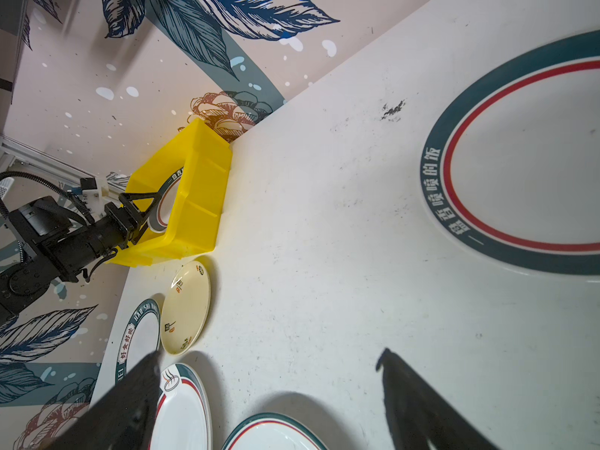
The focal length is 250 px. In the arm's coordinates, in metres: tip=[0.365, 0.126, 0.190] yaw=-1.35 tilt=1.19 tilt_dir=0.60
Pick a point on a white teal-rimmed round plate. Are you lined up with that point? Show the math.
White teal-rimmed round plate: at (269, 430)
Spot straight below the gripper: (417, 380)
Gap right in the picture ≈ -0.148 m
Gap up in the picture ≈ -0.037 m
Picture right, in the arm's axes = (cos(yaw), sin(yaw)) = (cos(-1.35), sin(-1.35)) = (0.219, -0.976)
Picture up, in the arm's axes = (-sin(yaw), cos(yaw)) = (0.976, 0.219)
Move = gap right × picture right + gap up × picture up = -0.148 × (0.219, -0.976) + (-0.037) × (0.976, 0.219) = (-0.069, 0.136) m
New position = tip + move = (0.365, 0.126) + (-0.069, 0.136) = (0.296, 0.262) m
Distance to move = √((-0.069)² + 0.136²) = 0.153 m
Lined up (within 0.02 m)? 0.153 ≥ 0.02, so no
